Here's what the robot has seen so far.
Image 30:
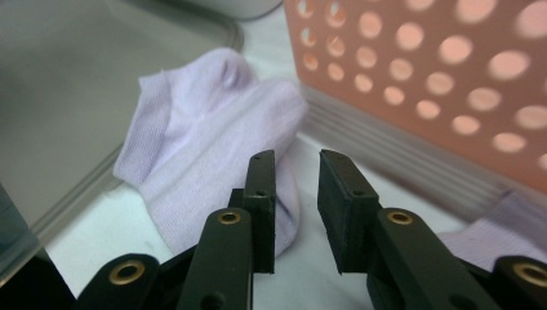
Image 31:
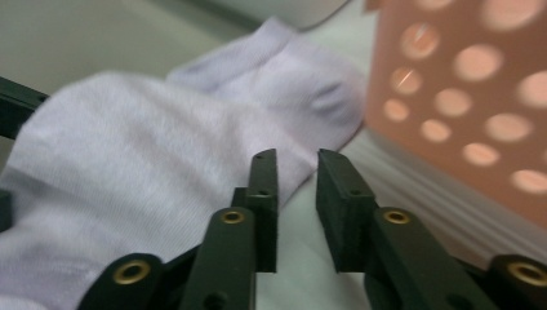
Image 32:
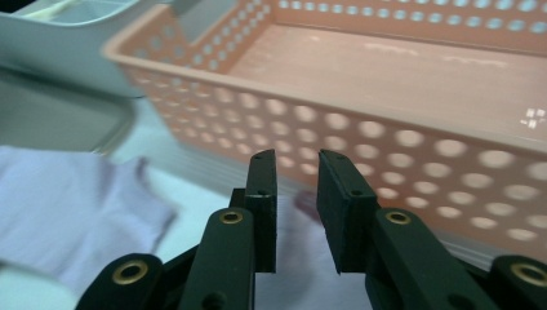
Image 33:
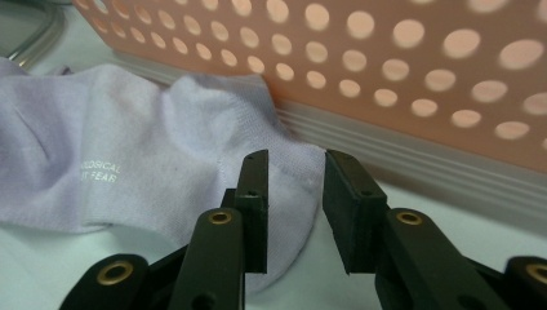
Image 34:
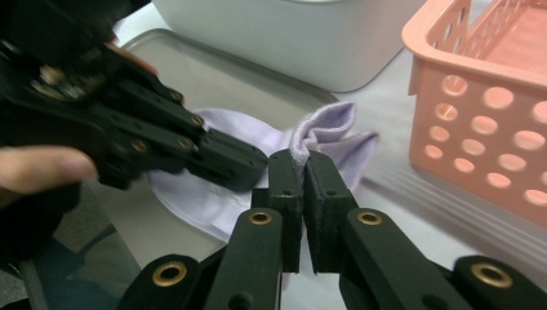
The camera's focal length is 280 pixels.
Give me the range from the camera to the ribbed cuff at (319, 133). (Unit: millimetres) 137 mm
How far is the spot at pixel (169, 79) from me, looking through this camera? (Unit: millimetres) 289 mm
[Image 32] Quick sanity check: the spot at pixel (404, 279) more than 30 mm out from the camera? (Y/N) Y
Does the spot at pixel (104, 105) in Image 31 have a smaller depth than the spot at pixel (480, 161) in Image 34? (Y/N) Y
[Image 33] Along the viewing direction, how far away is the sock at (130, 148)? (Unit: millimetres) 118 mm
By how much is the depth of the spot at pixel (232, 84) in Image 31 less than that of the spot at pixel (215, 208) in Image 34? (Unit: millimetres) 50 mm
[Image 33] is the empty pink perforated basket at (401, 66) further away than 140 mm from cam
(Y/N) N
